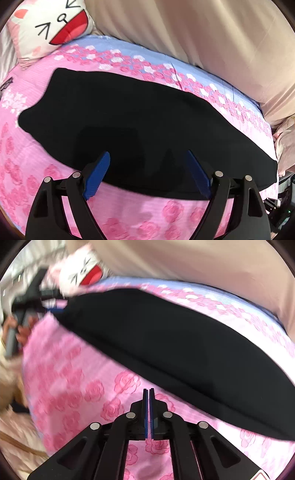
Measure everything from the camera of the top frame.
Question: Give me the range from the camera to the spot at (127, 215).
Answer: Somewhere near 12.0 centimeters.

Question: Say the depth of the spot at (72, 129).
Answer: I'd say 15.6 centimeters.

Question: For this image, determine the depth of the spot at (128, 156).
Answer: The depth is 16.3 centimeters.

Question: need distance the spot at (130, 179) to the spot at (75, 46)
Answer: Close to 48.2 centimeters.

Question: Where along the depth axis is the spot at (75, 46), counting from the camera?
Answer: Roughly 31.4 centimeters.

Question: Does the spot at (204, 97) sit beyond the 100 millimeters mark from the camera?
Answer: yes

